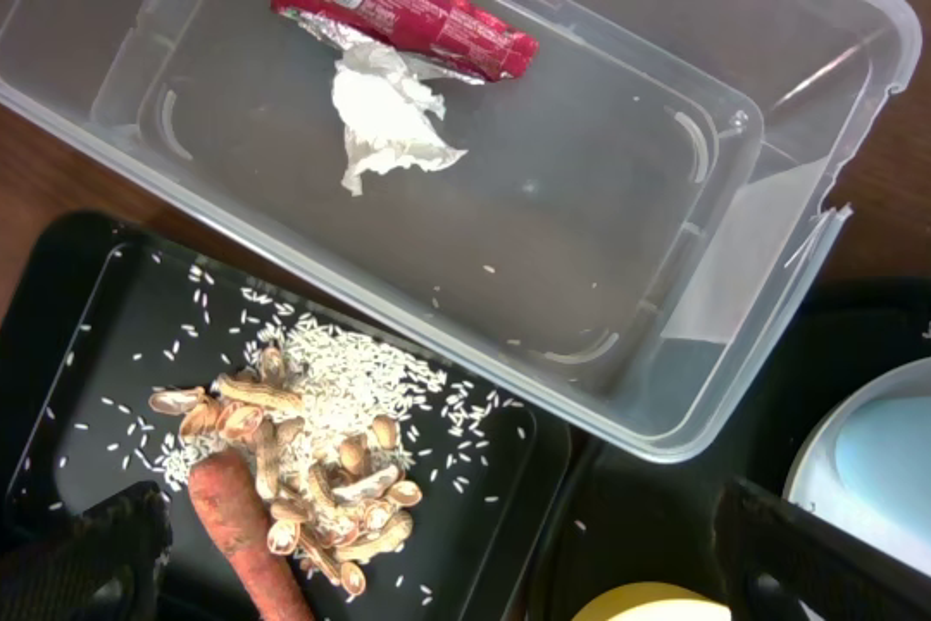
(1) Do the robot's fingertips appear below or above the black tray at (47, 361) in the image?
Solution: Below.
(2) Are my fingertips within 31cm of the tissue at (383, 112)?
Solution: Yes.
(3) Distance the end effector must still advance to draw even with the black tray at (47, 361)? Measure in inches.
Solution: 7.2in.
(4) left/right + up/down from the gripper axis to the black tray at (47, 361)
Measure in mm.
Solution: 210mm to the left, 81mm down.
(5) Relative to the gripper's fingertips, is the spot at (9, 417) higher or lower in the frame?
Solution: Higher.
